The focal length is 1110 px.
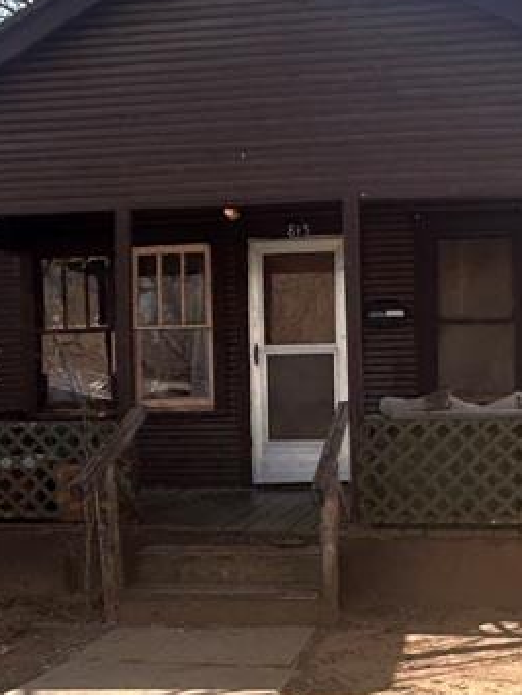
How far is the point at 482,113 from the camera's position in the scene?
8031mm

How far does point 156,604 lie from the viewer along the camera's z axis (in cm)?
763

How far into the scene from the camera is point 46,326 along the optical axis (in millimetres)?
11160

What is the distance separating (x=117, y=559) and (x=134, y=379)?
1521 millimetres

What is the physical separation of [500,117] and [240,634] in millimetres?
4074

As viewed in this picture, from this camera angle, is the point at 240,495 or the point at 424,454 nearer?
the point at 424,454

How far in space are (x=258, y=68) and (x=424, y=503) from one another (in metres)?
3.45

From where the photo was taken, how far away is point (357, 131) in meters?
8.20

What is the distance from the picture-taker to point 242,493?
399 inches

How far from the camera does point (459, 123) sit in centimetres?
806

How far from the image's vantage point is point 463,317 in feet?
33.5

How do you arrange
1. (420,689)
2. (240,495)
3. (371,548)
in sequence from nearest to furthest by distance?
(420,689)
(371,548)
(240,495)

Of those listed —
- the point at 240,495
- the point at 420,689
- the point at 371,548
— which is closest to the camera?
the point at 420,689

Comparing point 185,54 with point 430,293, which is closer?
point 185,54

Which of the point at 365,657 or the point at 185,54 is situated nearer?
the point at 365,657

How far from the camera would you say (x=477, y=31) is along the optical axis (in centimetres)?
808

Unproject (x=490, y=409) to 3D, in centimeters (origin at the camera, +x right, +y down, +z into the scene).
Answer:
(165, 45, 790)

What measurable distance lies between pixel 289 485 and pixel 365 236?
2458 millimetres

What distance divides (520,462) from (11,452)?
154 inches

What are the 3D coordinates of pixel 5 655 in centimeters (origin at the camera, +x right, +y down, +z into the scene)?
(-161, 194, 694)

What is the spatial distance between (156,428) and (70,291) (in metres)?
1.63

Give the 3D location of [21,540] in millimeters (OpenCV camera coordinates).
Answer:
(-1816, 1474, 8438)

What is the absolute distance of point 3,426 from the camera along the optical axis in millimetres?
8672
